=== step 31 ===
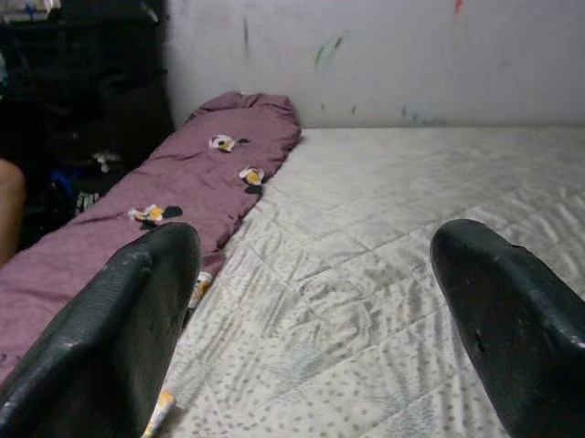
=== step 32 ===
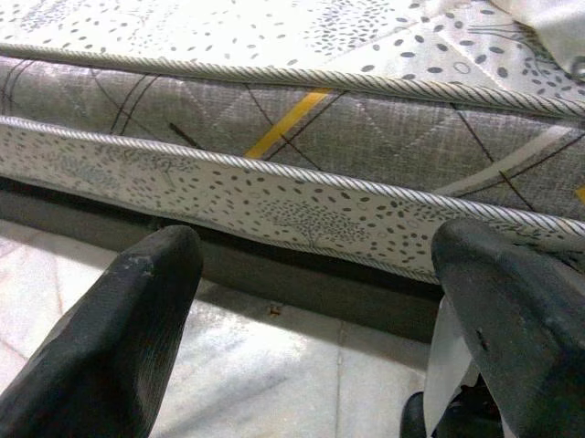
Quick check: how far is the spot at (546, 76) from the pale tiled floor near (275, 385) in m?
0.514
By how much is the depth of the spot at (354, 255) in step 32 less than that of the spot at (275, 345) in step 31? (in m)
0.180
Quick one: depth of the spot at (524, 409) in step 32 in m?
0.064
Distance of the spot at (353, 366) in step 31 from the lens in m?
0.507
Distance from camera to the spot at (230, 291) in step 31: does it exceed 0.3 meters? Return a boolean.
True
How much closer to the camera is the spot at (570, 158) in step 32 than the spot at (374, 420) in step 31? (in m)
0.237
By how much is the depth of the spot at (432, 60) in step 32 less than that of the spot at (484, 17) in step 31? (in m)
0.888
